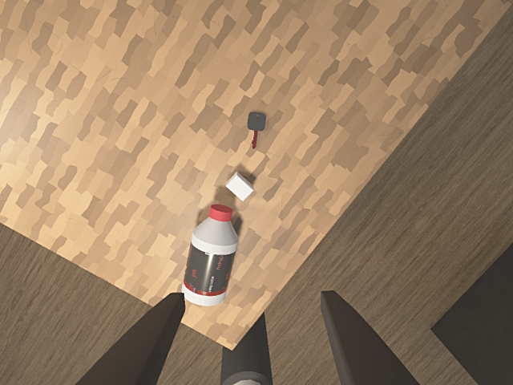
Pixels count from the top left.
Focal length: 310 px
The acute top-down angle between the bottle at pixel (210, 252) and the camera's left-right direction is 77 deg.
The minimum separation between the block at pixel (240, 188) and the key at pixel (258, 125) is 0.038 m.
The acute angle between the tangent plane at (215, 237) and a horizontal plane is 36 deg.
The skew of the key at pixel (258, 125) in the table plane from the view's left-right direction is 83 deg.
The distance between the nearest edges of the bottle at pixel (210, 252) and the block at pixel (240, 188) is 0.018 m.
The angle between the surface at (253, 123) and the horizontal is 0 deg.
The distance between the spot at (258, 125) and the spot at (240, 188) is 0.088 m.
